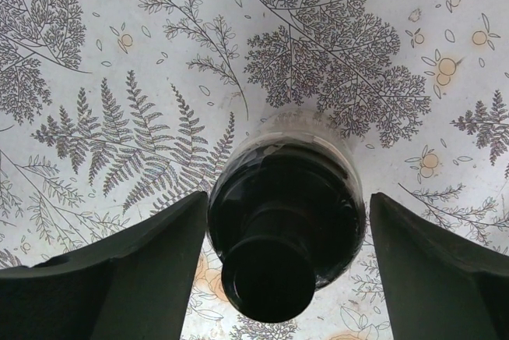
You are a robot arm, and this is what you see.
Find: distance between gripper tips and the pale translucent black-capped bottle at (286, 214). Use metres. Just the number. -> 0.053
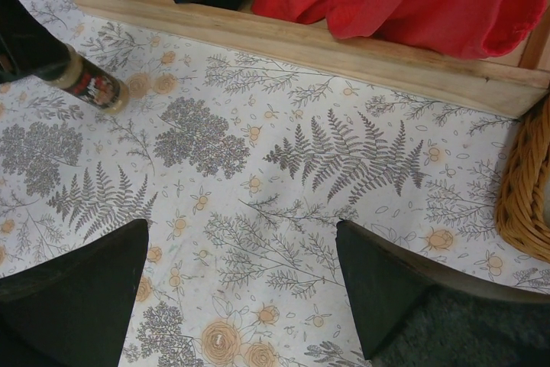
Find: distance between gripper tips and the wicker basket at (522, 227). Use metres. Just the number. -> 0.216
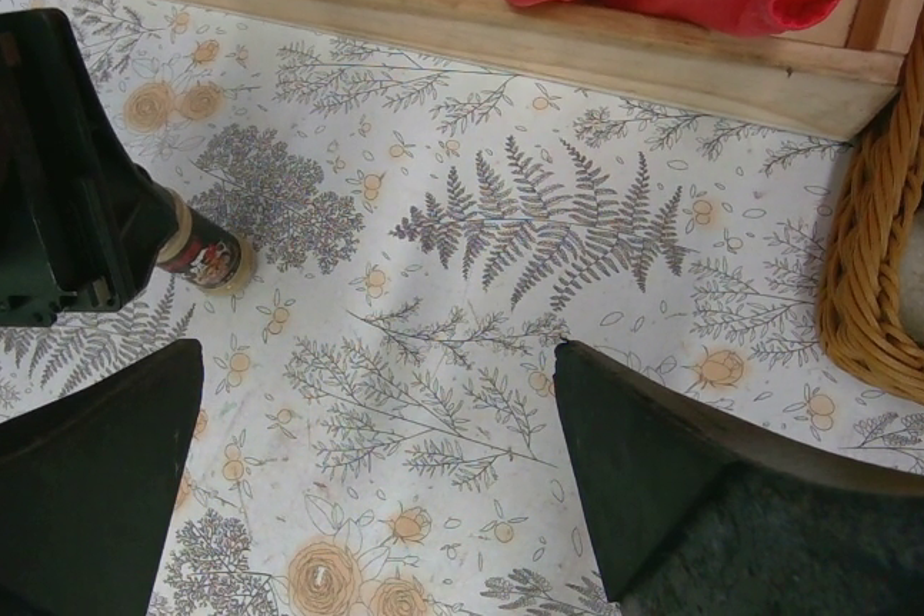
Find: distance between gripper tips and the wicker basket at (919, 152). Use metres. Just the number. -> 0.250
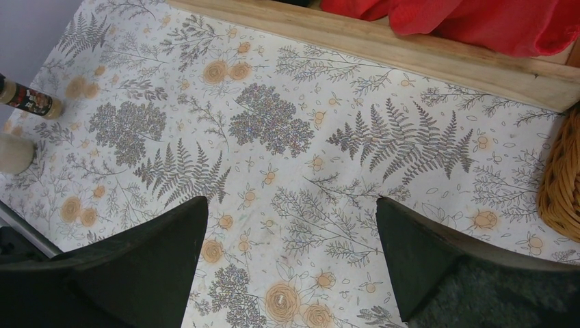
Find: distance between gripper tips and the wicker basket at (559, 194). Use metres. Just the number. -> 0.226
